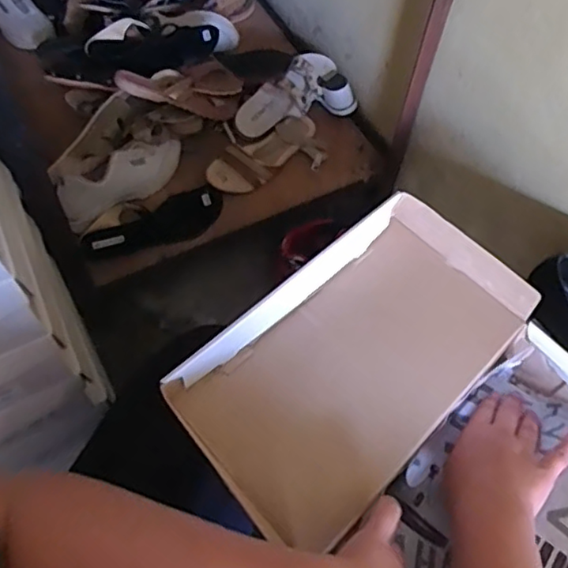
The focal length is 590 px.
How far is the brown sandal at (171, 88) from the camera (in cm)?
102.9
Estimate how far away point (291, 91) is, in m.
1.08
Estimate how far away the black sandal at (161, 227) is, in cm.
96.6
